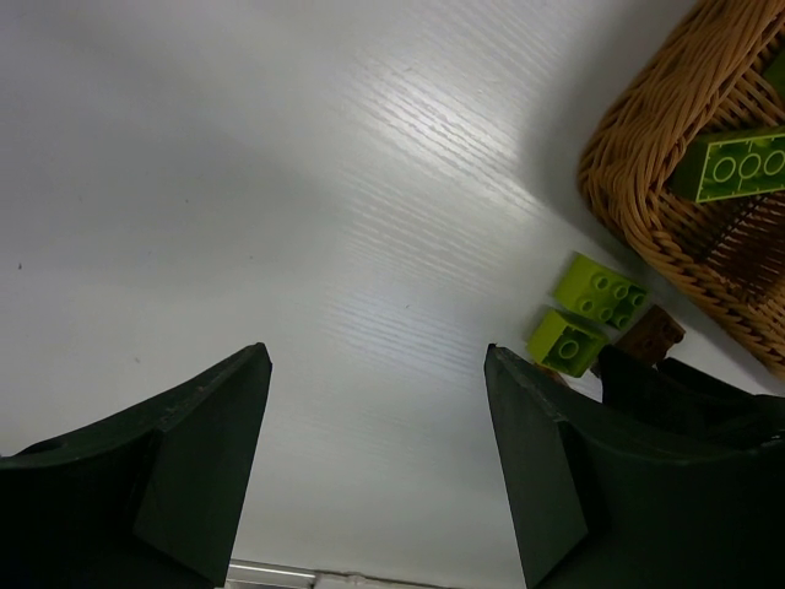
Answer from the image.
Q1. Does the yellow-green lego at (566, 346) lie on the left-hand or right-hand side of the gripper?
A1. right

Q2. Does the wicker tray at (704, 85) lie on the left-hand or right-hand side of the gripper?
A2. right

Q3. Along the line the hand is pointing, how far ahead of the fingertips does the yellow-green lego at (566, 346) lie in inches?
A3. 3 inches

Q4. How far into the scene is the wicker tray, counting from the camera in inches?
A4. 8 inches

